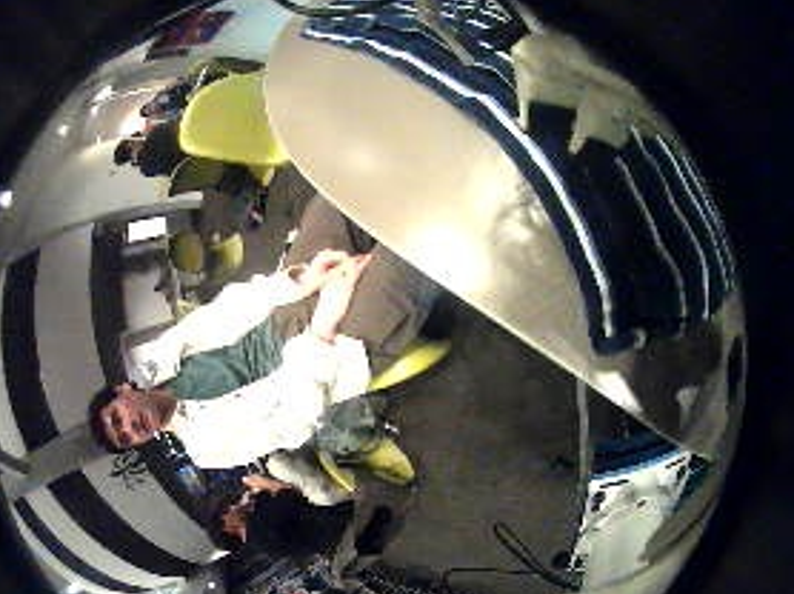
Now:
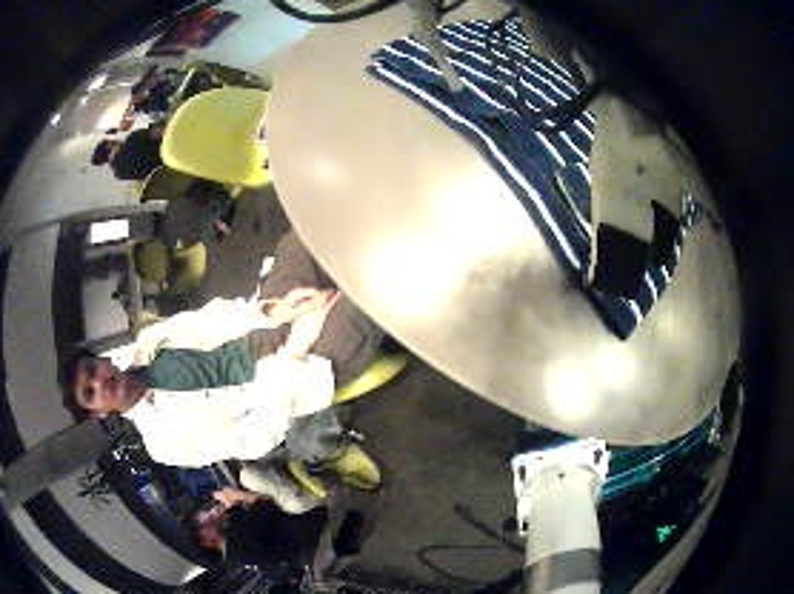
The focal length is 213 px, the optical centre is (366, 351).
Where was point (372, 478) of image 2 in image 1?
[405, 474]
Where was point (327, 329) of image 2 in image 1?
[355, 304]
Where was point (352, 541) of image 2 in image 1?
[377, 540]
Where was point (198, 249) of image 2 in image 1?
[235, 241]
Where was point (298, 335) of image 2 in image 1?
[324, 311]
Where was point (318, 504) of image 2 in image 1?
[345, 498]
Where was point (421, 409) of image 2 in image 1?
[462, 406]
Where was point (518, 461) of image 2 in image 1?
[596, 485]
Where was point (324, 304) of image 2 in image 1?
[352, 271]
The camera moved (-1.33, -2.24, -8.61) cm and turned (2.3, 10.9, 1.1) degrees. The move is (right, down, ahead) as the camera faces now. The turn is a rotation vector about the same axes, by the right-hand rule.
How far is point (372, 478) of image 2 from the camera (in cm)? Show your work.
Match in image 1: (405, 474)
Lens distortion: too large to triangulate
Depth ≈ 136.7 cm
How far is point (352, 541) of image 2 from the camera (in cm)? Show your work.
Match in image 1: (377, 540)
Lens distortion: too large to triangulate
Depth ≈ 94.3 cm
